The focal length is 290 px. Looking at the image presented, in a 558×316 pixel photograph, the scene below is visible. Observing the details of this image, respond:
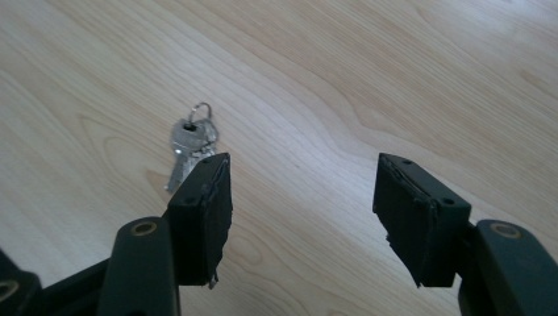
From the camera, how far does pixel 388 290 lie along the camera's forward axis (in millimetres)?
183

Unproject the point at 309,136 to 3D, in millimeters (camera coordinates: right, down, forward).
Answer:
(23, -15, 208)

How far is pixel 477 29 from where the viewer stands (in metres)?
0.224

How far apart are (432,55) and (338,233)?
154mm

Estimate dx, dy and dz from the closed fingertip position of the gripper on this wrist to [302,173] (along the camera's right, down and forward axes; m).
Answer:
(0.008, 0.004, 0.089)

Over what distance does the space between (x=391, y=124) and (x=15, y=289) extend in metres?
0.209

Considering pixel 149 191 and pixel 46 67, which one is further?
pixel 46 67

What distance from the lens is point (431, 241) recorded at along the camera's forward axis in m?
0.069

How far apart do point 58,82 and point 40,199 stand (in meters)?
0.092

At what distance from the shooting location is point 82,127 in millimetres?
215

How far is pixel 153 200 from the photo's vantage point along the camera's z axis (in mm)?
200

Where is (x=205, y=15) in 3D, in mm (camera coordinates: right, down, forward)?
(-60, -117, 235)

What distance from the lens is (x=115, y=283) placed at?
0.051 m

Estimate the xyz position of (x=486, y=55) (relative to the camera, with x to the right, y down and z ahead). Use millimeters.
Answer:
(160, -78, 219)

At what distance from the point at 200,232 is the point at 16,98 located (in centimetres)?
24.9

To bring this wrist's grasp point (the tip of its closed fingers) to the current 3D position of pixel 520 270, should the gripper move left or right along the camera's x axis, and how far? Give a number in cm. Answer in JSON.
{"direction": "right", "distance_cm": 3.6}

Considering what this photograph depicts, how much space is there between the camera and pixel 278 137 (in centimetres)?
20.8

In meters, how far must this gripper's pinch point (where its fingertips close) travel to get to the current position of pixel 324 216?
0.092

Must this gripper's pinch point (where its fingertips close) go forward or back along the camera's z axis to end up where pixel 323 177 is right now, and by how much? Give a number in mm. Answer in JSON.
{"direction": "forward", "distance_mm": 88}

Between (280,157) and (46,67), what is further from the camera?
(46,67)

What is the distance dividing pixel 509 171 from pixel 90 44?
0.333m

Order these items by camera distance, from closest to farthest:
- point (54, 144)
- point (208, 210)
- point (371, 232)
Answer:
point (208, 210) < point (371, 232) < point (54, 144)

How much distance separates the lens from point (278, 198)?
19.8 centimetres

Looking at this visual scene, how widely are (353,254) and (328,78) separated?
129mm

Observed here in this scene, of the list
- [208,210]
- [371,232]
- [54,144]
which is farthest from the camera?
[54,144]

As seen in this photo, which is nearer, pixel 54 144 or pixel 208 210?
pixel 208 210

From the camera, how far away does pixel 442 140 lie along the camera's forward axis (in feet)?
0.671
